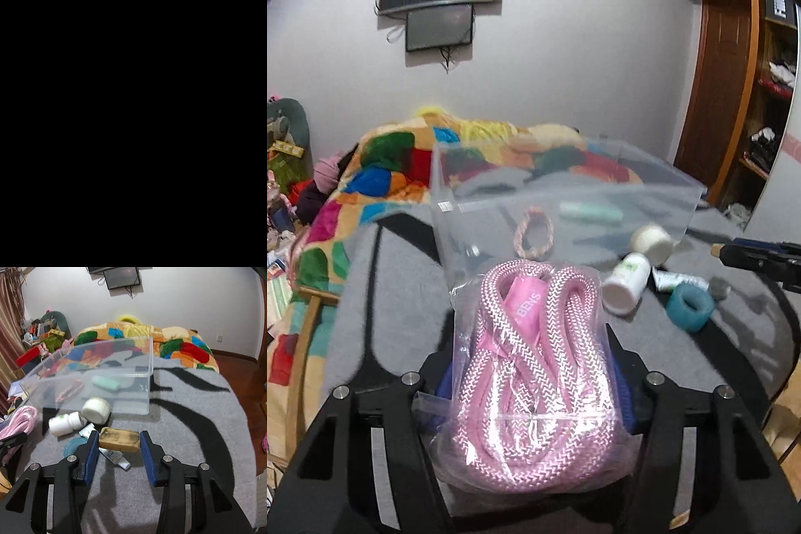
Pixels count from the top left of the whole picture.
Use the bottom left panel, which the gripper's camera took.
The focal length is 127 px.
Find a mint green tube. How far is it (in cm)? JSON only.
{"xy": [106, 383], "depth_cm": 16.1}
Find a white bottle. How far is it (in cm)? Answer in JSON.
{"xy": [63, 423], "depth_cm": 17.2}
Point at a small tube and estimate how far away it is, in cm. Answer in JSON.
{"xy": [114, 455], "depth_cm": 13.6}
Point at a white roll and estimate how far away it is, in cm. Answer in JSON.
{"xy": [96, 409], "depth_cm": 16.6}
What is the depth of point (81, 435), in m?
0.173
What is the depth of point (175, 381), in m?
0.231
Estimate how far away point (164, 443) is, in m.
0.146
